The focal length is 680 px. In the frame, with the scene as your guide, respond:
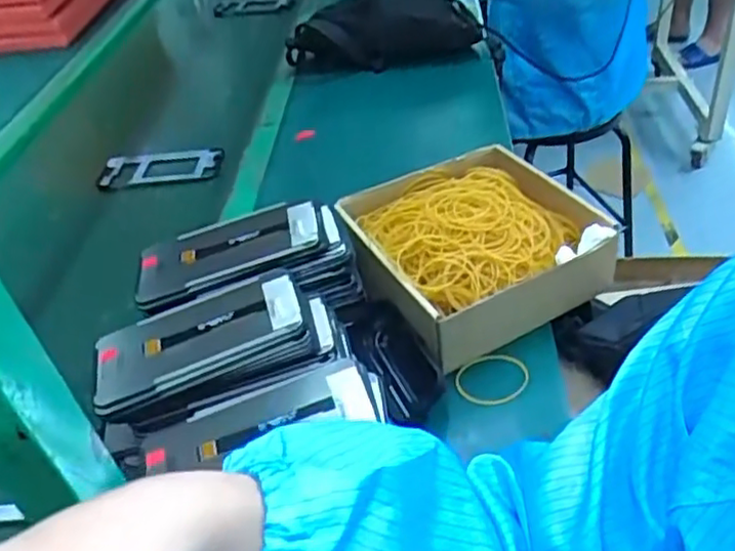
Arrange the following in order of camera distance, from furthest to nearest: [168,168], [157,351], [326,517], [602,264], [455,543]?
[168,168] → [602,264] → [157,351] → [455,543] → [326,517]

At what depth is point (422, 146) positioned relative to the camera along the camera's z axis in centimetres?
112.4

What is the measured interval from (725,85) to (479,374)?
82.38 inches

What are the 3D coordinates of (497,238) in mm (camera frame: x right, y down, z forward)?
(112, -32, 580)

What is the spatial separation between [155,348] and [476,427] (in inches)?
9.99

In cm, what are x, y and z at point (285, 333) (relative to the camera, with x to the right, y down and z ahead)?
(-5.9, 4.2, 49.8)

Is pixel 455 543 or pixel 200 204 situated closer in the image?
pixel 455 543

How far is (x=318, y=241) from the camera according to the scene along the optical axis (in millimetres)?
563

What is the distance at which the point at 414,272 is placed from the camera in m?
0.582

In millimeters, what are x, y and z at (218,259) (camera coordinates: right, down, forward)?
(-122, -13, 571)

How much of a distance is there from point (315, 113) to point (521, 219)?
0.436 m

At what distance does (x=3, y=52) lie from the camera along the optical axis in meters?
1.340

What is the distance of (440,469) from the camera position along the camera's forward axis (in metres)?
0.279

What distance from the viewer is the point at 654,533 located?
10.64 inches

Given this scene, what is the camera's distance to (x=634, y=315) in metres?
0.580

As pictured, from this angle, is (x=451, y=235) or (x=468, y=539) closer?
(x=468, y=539)

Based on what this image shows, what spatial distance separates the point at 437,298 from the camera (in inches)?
21.94

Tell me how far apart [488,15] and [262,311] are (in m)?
0.908

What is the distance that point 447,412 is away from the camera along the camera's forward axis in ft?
1.770

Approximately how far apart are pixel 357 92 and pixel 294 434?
0.810 metres

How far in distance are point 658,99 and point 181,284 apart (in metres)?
2.485

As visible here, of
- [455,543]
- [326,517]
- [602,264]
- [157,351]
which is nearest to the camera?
[326,517]
